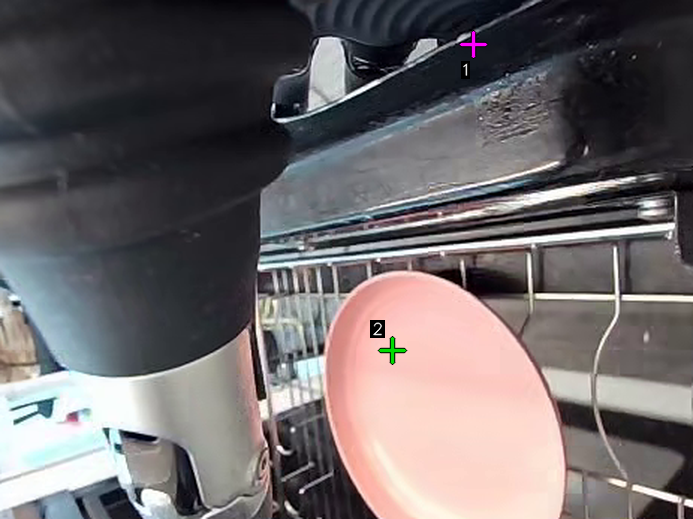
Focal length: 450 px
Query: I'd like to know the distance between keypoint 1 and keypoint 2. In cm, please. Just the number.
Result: 30.5
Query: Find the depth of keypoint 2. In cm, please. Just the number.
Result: 35.7
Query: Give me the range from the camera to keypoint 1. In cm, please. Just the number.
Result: 7.1
